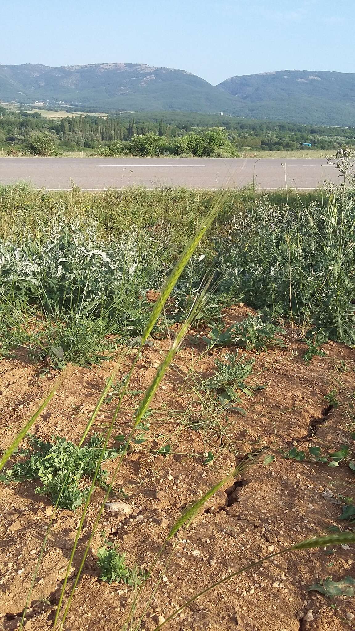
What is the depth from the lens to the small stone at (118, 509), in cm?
219.7
